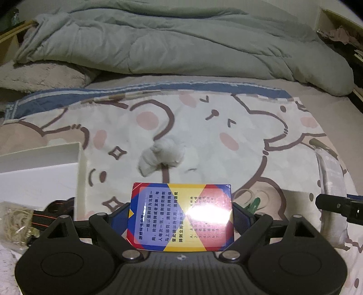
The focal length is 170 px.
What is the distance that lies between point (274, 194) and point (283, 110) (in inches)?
11.96

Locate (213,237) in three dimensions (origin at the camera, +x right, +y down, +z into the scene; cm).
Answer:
(2.4, 5.5, 12.1)

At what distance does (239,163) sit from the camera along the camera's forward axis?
30.5cm

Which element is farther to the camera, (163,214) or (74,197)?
(74,197)

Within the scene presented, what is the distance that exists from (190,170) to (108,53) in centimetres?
43.6

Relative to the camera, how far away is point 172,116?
343mm

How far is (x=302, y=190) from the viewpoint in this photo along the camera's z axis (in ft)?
0.917

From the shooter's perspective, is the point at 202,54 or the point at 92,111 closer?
the point at 92,111

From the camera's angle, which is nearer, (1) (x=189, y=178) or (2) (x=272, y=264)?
(2) (x=272, y=264)

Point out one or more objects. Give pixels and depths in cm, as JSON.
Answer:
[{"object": "grey-green duvet", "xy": [181, 45], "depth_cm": 46.7}, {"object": "white crumpled tissue", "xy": [161, 156], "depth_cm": 26.1}, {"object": "black-and-orange strap", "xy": [52, 210], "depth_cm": 17.5}, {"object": "white open box", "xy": [41, 159], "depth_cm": 24.7}]

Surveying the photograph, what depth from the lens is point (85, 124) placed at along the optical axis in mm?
325

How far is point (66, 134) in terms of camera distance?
0.309 metres

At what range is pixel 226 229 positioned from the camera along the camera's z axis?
123 millimetres

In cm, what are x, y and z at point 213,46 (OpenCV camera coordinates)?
(11.4, -42.4, 48.5)

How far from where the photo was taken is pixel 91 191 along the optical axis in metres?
0.256

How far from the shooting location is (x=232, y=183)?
279 mm

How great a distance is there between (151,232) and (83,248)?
6.7 cm

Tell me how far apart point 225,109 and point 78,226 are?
374mm
